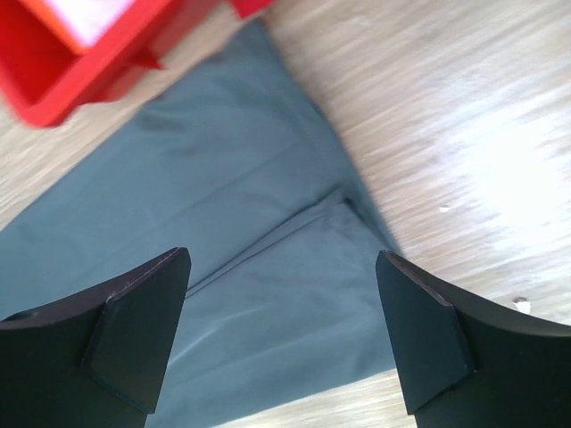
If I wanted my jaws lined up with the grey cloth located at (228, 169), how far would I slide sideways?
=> 4.4 cm left
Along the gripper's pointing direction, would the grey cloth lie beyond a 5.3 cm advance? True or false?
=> True
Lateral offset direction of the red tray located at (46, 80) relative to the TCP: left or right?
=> Left
